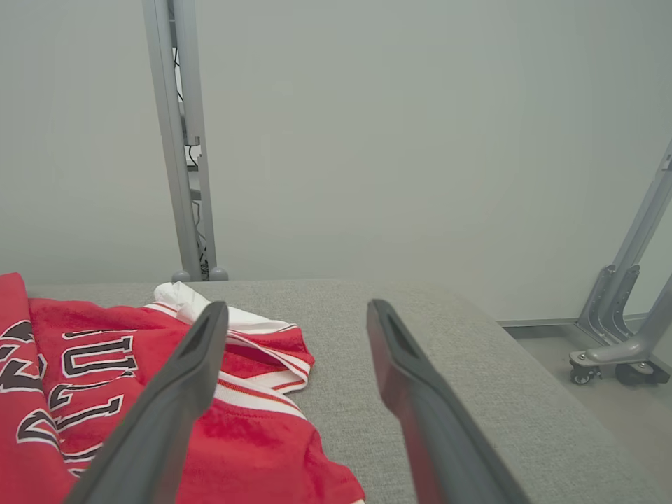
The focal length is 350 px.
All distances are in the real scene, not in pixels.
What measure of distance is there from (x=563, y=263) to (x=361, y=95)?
0.62 m

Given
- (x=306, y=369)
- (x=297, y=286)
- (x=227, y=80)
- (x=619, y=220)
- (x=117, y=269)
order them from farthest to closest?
(x=619, y=220) > (x=117, y=269) > (x=227, y=80) > (x=297, y=286) > (x=306, y=369)

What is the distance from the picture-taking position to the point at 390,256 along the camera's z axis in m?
0.77

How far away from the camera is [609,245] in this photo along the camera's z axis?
881mm

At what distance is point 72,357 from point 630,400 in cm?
104.2

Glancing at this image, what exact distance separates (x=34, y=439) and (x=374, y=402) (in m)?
0.21

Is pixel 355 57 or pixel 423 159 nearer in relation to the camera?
pixel 355 57

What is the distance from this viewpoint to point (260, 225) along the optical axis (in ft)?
2.24

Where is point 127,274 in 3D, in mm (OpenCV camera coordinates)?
(-419, 44, 651)

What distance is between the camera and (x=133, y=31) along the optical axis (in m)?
0.51

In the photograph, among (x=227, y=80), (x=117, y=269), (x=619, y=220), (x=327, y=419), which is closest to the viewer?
(x=327, y=419)

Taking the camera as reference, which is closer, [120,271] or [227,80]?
[227,80]

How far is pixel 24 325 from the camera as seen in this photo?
0.802ft

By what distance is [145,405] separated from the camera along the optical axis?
2.40 inches

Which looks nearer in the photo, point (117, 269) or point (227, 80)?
point (227, 80)

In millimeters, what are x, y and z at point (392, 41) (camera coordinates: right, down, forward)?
(90, -344, 606)

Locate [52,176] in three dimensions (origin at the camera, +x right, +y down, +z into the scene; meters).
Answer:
(-0.492, -0.134, 0.551)

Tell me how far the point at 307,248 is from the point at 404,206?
212 mm

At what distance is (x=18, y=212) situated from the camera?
55.8 cm

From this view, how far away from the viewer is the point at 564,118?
727mm

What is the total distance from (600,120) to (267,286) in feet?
2.44

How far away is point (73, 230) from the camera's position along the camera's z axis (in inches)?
23.39

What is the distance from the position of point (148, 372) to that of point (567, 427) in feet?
1.01
